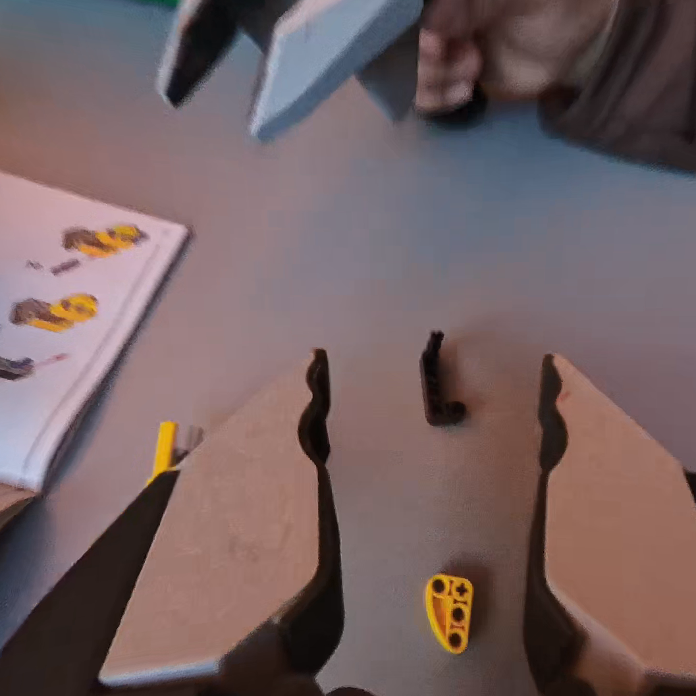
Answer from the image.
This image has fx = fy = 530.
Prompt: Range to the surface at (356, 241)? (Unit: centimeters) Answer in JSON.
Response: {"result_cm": 25.1}

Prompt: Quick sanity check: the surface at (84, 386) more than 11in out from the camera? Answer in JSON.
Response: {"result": false}

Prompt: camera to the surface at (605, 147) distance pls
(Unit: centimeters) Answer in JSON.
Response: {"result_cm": 28.0}

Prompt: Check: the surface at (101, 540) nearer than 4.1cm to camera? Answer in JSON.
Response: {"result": false}

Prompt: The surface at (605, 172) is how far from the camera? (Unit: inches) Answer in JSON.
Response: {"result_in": 11.0}

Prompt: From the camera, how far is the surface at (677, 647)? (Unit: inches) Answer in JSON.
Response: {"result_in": 2.2}

